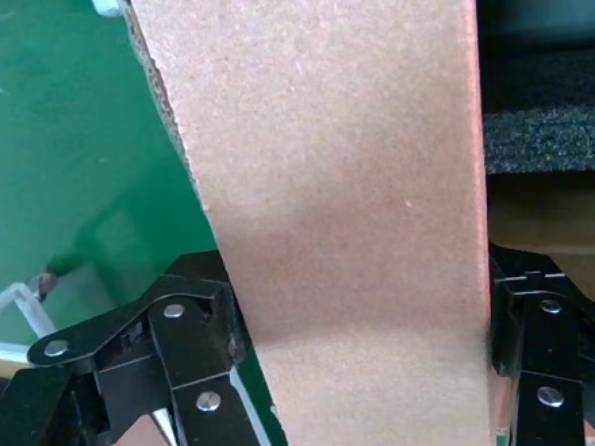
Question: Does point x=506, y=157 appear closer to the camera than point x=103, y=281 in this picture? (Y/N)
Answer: Y

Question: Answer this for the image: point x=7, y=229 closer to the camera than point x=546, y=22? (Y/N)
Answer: N

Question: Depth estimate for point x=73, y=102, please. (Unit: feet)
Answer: Around 4.5 ft

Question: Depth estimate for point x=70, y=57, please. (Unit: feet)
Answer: Around 4.3 ft

